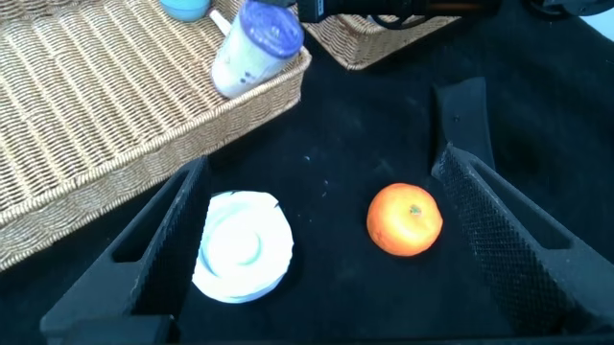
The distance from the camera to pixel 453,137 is 39.1cm.
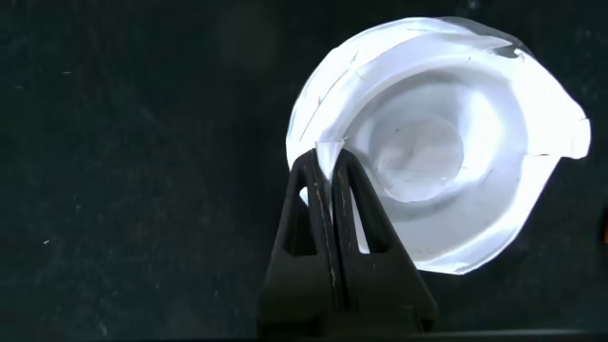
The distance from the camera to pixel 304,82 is 12.9cm.
